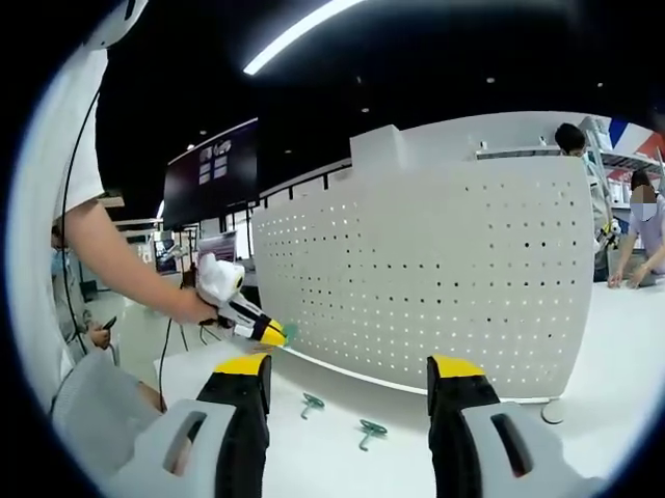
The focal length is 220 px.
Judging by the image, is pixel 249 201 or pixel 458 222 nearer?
pixel 458 222

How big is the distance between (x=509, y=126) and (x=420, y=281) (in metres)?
2.872

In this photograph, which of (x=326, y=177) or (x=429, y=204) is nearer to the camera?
(x=429, y=204)

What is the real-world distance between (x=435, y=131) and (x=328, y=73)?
5.029 feet

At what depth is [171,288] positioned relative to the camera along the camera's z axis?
0.287 meters

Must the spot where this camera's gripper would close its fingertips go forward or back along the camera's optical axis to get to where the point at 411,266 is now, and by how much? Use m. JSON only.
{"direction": "forward", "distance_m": 0.187}

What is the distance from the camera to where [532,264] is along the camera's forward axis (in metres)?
0.208

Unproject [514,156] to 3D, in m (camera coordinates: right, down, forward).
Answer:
(1.735, -1.008, 1.568)

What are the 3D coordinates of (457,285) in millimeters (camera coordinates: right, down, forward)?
(159, 44, 279)

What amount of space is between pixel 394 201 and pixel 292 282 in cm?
28.8

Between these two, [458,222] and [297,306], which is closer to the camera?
[458,222]

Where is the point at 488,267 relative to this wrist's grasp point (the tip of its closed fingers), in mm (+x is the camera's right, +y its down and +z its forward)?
(180, -39, 119)

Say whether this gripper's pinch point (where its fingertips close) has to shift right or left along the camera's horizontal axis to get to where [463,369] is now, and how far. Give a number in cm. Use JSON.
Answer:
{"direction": "right", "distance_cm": 3.8}

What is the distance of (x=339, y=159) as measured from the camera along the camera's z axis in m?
3.591

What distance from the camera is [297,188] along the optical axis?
4.564 m

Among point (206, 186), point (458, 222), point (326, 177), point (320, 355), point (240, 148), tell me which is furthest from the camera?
point (326, 177)

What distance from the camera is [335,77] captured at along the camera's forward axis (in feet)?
6.037

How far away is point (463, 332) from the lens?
0.896 ft

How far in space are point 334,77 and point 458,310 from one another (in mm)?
2587

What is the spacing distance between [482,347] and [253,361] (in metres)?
0.307

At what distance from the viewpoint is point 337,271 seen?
0.400m

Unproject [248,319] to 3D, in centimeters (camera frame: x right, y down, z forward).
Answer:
(-16.4, 11.1, 34.2)

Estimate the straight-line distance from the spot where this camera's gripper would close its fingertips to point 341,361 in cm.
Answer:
33.9

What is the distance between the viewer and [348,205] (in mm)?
369

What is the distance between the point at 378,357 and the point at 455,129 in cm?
290.6

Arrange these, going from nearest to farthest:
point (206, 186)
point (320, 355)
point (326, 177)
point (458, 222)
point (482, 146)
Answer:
point (458, 222) → point (320, 355) → point (206, 186) → point (482, 146) → point (326, 177)

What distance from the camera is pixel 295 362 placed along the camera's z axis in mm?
469
